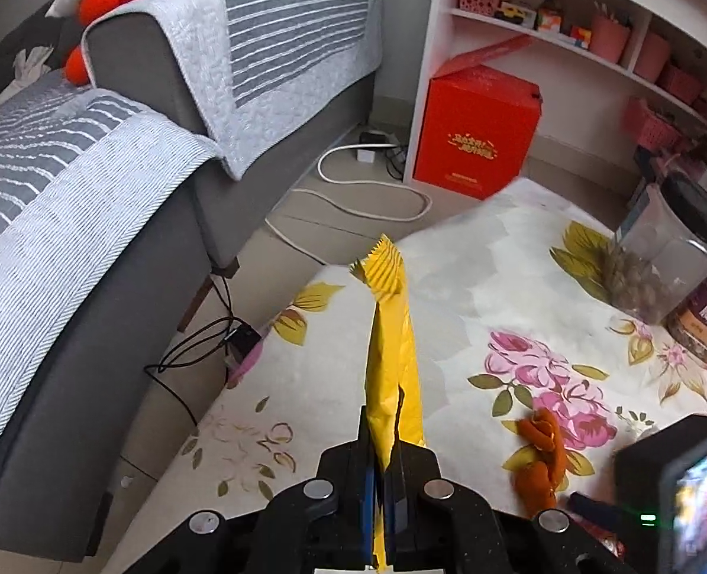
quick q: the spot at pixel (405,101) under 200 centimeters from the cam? Yes
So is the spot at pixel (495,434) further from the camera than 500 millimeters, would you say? No
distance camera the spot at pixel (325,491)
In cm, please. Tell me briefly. Along the camera's viewing axis, the spot at pixel (325,491) is 7 centimeters out.
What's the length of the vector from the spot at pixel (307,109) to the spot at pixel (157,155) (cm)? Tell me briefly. From the spot at pixel (307,109) to the spot at pixel (157,155) it is 41 centimeters.
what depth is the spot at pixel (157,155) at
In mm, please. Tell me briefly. The spot at pixel (157,155) lies at roughly 347 millimeters from the camera.
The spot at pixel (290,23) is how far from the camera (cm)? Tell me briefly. The z-distance from the camera to the spot at pixel (290,23) is 50 centimeters.
